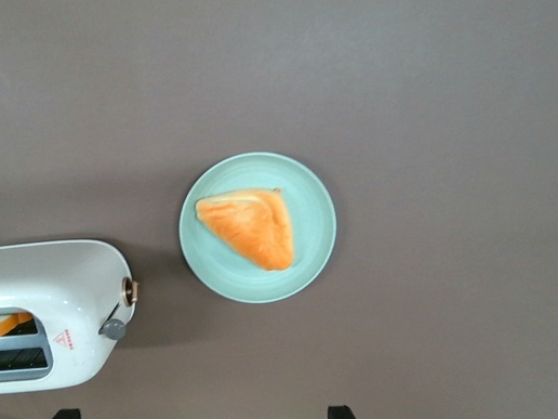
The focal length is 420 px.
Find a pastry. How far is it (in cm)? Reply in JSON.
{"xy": [250, 226], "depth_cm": 50.9}
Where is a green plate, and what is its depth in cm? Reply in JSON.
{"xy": [311, 206], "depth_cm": 53.5}
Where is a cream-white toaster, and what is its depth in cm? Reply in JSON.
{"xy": [12, 306], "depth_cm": 42.2}
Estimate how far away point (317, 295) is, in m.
0.588
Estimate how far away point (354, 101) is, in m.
0.501
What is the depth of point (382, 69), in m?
0.489
